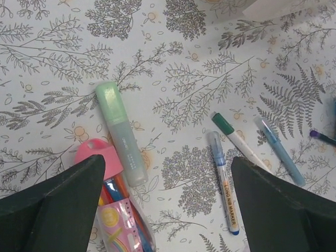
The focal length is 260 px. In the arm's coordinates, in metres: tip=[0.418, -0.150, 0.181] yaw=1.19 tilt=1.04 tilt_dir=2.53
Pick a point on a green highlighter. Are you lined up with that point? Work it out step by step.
Green highlighter: at (120, 134)
Where the gripper would land if lowered vertically: (121, 160)
Offset right in the picture ≈ -0.002 m
Offset up in the picture ≈ 0.029 m
Picture right, in the arm's axes = (cos(yaw), sin(yaw)) = (cos(1.19), sin(1.19)) = (0.372, 0.928)
Picture up, in the arm's axes = (-sin(yaw), cos(yaw)) = (-0.928, 0.372)
Move = offset right · picture right + offset up · picture up = -0.002 · (0.372, 0.928) + 0.029 · (-0.928, 0.372) = (-0.028, 0.009) m
Target = tip + move = (0.418, -0.150) + (-0.028, 0.009) = (0.390, -0.141) m
Length of the move = √((-0.028)² + 0.009²) = 0.029 m
Lined up (within 0.02 m)? 0.029 ≥ 0.02, so no
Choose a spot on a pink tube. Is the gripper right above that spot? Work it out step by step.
Pink tube: at (118, 218)
Where the gripper would land if lowered vertically: (121, 160)
Offset right in the picture ≈ -0.006 m
Offset up in the picture ≈ -0.054 m
Picture right, in the arm's axes = (cos(yaw), sin(yaw)) = (cos(1.19), sin(1.19)) = (0.372, 0.928)
Picture up, in the arm's axes = (-sin(yaw), cos(yaw)) = (-0.928, 0.372)
Move = offset right · picture right + offset up · picture up = -0.006 · (0.372, 0.928) + (-0.054) · (-0.928, 0.372) = (0.048, -0.026) m
Target = tip + move = (0.418, -0.150) + (0.048, -0.026) = (0.466, -0.176) m
Length of the move = √(0.048² + (-0.026)²) = 0.055 m
Lined up (within 0.02 m)? 0.055 ≥ 0.02, so no
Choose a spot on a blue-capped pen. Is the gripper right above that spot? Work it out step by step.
Blue-capped pen: at (225, 181)
Where the gripper would land if lowered vertically: (121, 160)
Offset right in the picture ≈ 0.131 m
Offset up in the picture ≈ -0.025 m
Picture right, in the arm's axes = (cos(yaw), sin(yaw)) = (cos(1.19), sin(1.19)) = (0.372, 0.928)
Picture up, in the arm's axes = (-sin(yaw), cos(yaw)) = (-0.928, 0.372)
Move = offset right · picture right + offset up · picture up = 0.131 · (0.372, 0.928) + (-0.025) · (-0.928, 0.372) = (0.072, 0.112) m
Target = tip + move = (0.418, -0.150) + (0.072, 0.112) = (0.490, -0.038) m
Length of the move = √(0.072² + 0.112²) = 0.133 m
Lined up (within 0.02 m)? 0.133 ≥ 0.02, so no
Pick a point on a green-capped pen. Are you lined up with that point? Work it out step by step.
Green-capped pen: at (238, 141)
Where the gripper would land if lowered vertically: (121, 160)
Offset right in the picture ≈ 0.152 m
Offset up in the picture ≈ 0.025 m
Picture right, in the arm's axes = (cos(yaw), sin(yaw)) = (cos(1.19), sin(1.19)) = (0.372, 0.928)
Picture up, in the arm's axes = (-sin(yaw), cos(yaw)) = (-0.928, 0.372)
Move = offset right · picture right + offset up · picture up = 0.152 · (0.372, 0.928) + 0.025 · (-0.928, 0.372) = (0.033, 0.150) m
Target = tip + move = (0.418, -0.150) + (0.033, 0.150) = (0.451, 0.000) m
Length of the move = √(0.033² + 0.150²) = 0.154 m
Lined up (within 0.02 m)? 0.154 ≥ 0.02, so no
